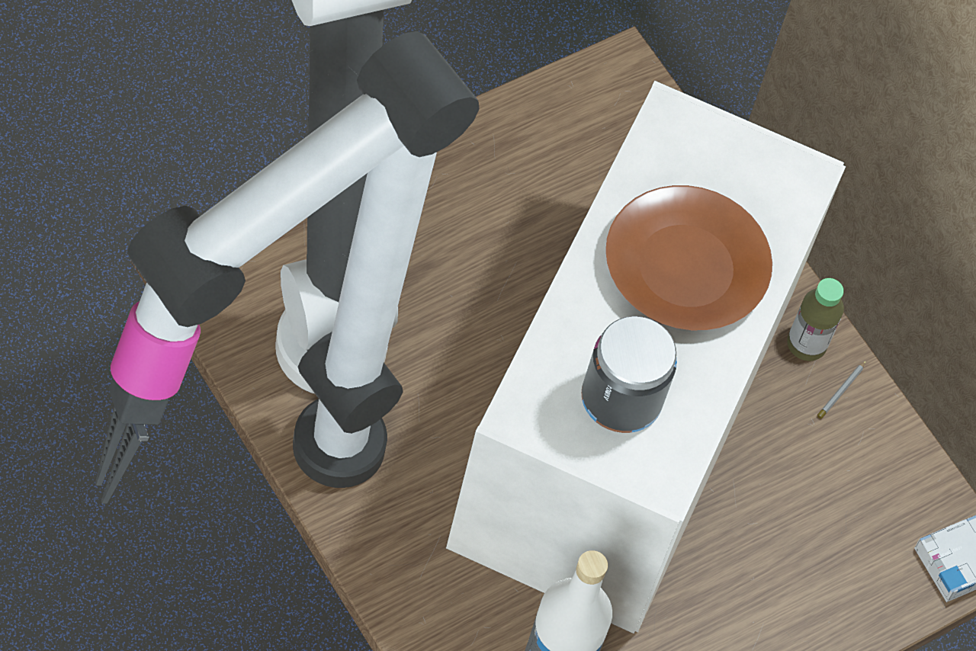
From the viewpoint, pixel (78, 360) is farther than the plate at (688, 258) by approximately 0.90 m.
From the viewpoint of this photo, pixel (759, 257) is 3.24 m away.
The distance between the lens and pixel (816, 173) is 3.33 m.
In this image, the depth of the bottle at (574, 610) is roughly 3.09 m.
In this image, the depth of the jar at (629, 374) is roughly 3.05 m.
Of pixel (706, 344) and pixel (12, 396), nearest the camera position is pixel (706, 344).
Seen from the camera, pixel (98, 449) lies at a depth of 4.09 m.
